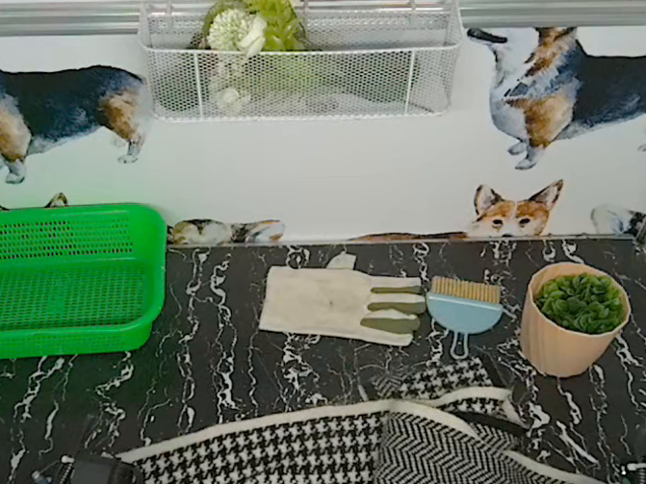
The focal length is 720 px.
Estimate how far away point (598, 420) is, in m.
1.022
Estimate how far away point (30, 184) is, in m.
1.169
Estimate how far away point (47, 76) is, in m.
1.038
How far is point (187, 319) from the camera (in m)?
1.142
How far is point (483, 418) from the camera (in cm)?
96.4
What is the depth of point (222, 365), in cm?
108.4
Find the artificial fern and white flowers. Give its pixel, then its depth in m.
(259, 22), 0.833 m
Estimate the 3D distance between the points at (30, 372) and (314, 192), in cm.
53.9
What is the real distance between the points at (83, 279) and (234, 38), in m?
0.515
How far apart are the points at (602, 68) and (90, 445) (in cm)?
90.8
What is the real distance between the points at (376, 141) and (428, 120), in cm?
19.4
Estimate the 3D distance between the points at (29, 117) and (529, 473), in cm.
87.7
